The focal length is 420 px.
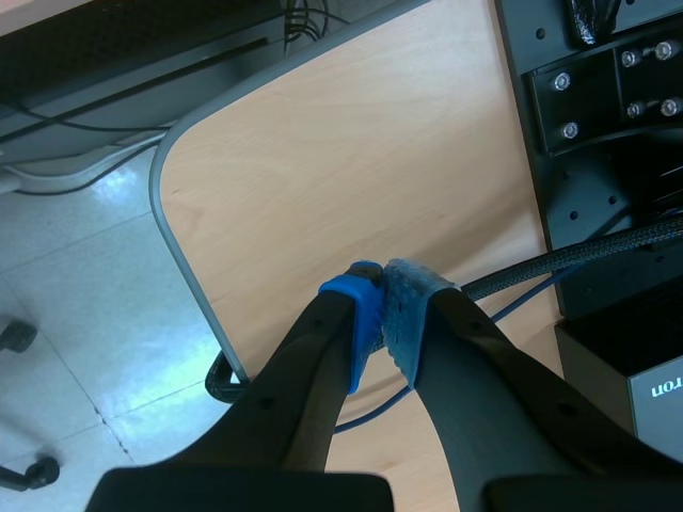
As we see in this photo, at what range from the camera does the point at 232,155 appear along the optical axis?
10.25 inches

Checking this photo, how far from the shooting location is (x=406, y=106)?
0.266 metres

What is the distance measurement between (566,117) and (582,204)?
0.211ft

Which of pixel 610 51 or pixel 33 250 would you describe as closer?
pixel 610 51

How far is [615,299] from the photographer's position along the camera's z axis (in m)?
0.320

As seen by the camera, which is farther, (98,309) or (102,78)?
(98,309)

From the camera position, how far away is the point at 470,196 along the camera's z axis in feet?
0.949

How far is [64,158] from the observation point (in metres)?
0.887

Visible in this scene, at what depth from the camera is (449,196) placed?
0.287 m

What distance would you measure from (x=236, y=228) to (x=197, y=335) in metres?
0.860

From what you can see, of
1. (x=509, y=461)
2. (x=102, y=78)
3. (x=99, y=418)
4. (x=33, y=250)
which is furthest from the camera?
(x=99, y=418)

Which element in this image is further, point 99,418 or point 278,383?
point 99,418

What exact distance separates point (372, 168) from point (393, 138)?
0.023 meters

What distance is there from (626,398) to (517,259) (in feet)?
0.368

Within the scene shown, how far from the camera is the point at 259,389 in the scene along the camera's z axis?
71mm

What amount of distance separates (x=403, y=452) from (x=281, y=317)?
0.523 feet

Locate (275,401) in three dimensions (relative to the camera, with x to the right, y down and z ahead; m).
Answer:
(-0.011, 0.022, 0.068)

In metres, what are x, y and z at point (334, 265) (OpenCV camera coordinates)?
(-0.007, 0.001, 0.291)

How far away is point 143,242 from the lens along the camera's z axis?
96.8 centimetres

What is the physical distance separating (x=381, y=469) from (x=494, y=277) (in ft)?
0.627

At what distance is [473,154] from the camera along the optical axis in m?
0.281

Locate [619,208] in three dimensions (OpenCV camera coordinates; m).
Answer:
(0.196, -0.040, 0.298)

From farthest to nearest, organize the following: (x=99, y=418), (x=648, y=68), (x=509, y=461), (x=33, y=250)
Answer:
(x=99, y=418) → (x=33, y=250) → (x=648, y=68) → (x=509, y=461)
